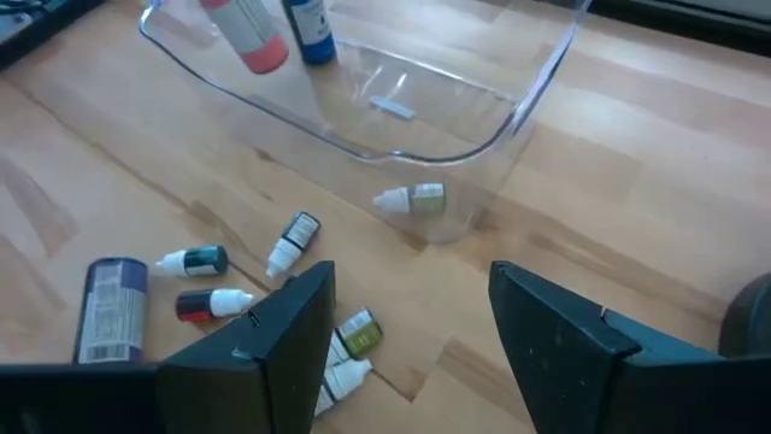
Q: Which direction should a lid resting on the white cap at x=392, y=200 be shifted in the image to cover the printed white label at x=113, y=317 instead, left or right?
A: left
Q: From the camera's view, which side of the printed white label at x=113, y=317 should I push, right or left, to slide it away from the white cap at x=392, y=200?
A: right
